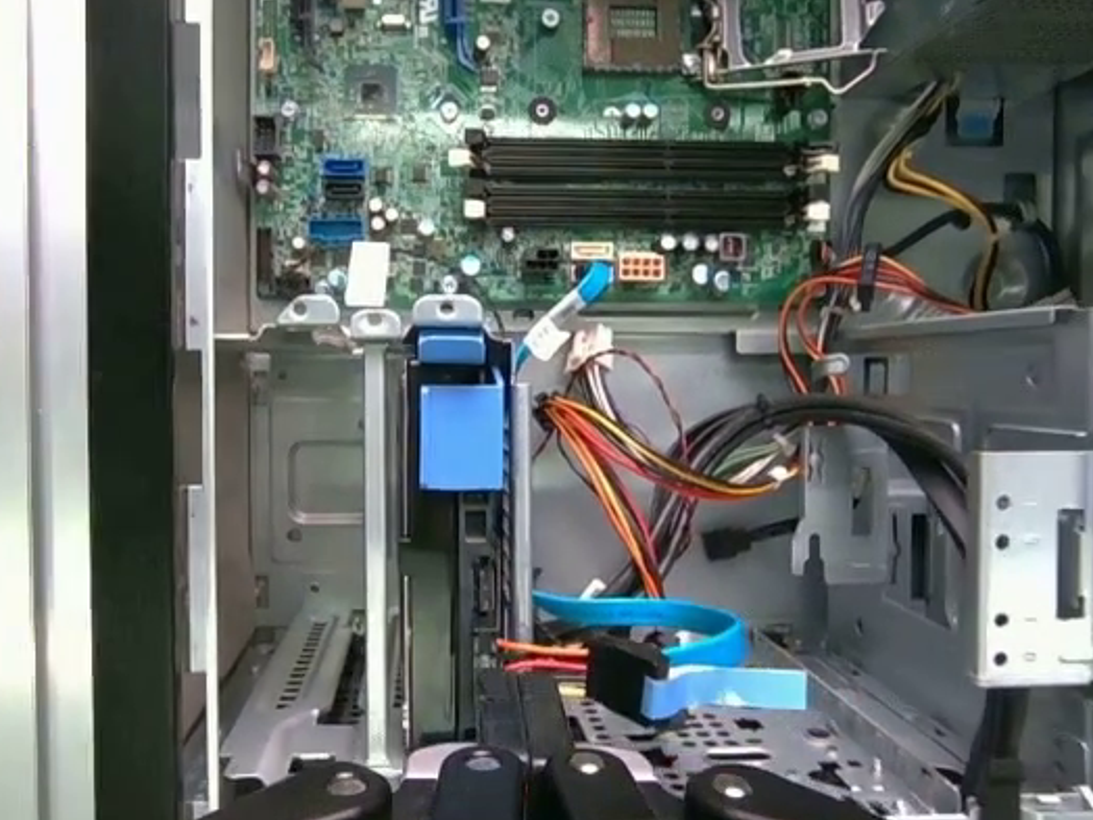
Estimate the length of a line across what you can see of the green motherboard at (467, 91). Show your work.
Real size ≈ 24.3 cm
Edges: (253, 91), (824, 91)
Size in the image = 824 - 253 = 571 px
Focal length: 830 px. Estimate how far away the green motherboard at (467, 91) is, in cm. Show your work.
Distance from the camera = focal length × real size / size in the image = 830 × 24.3 / 571 = 35.3 cm
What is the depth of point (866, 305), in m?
0.32
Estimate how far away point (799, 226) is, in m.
0.36
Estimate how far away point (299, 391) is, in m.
0.36
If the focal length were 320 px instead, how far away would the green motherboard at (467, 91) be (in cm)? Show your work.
Distance from the camera = focal length × real size / size in the image = 320 × 24.3 / 571 = 13.6 cm
